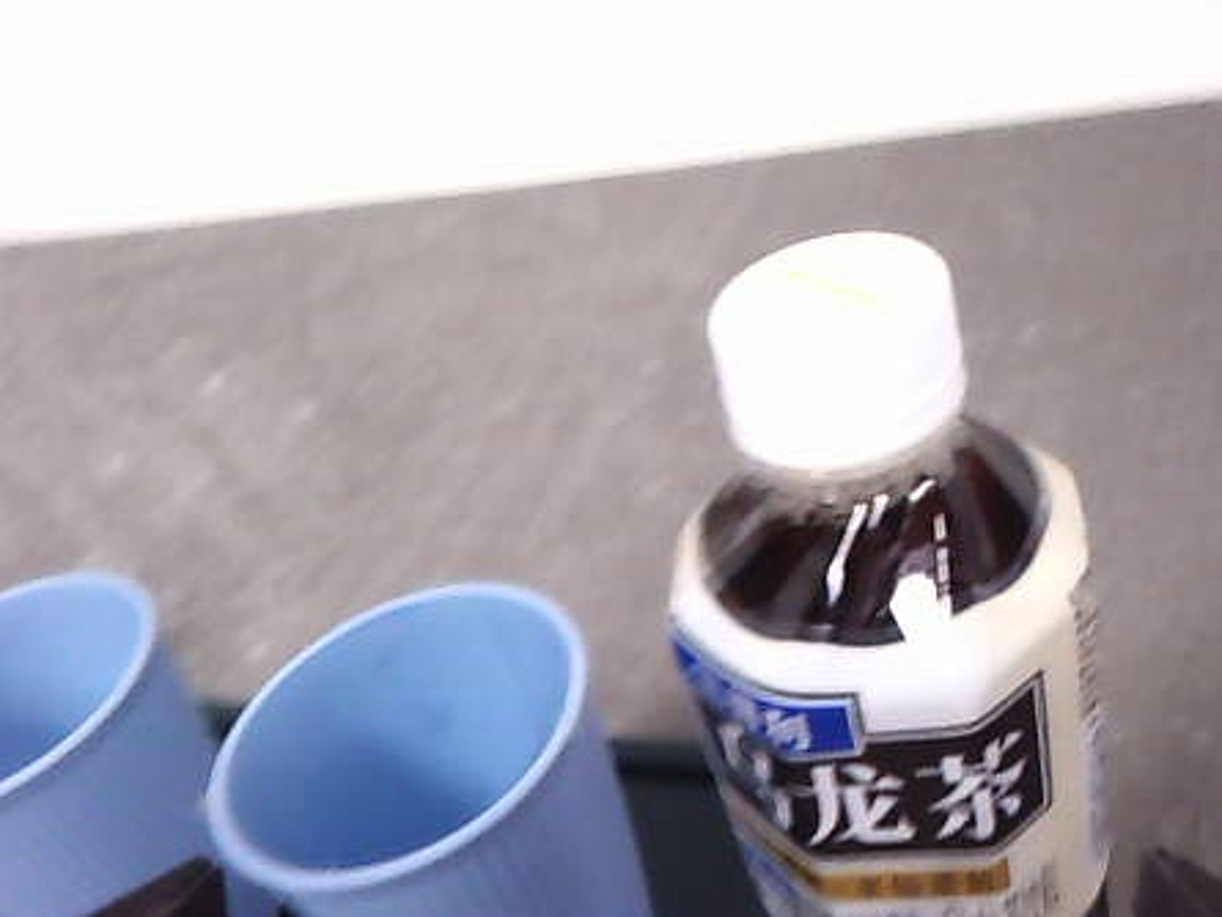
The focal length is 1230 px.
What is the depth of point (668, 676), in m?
0.401
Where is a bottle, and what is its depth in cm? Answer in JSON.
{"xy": [880, 602], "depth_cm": 15.8}
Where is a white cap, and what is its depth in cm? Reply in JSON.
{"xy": [836, 339], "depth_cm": 14.9}
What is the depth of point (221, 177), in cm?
78.3
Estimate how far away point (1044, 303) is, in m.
0.500
